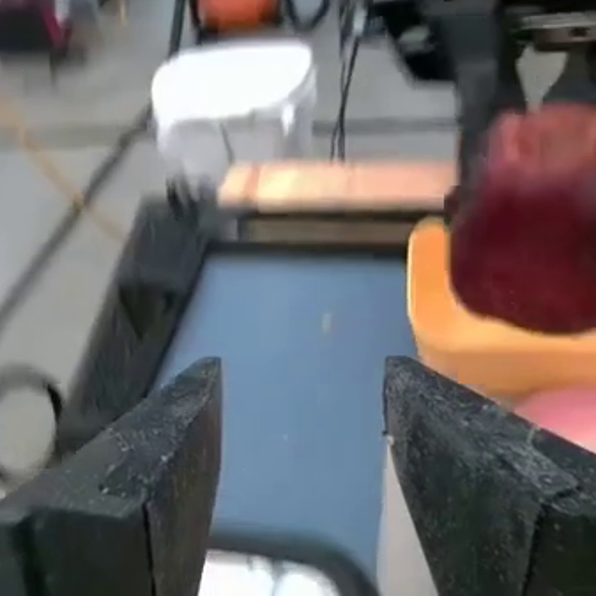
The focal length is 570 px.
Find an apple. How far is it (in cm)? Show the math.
Location: (545, 216)
Edge pixels: (545, 103), (545, 333)
Span in the image = 333 - 103 = 230 px
Actual span: about 7.1 cm
Distance = focal length * actual span / span in the image = 570 * 7.1 / 230 = 17.6 cm
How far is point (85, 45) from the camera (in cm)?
371.2
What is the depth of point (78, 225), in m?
2.25
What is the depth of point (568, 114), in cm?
16.5
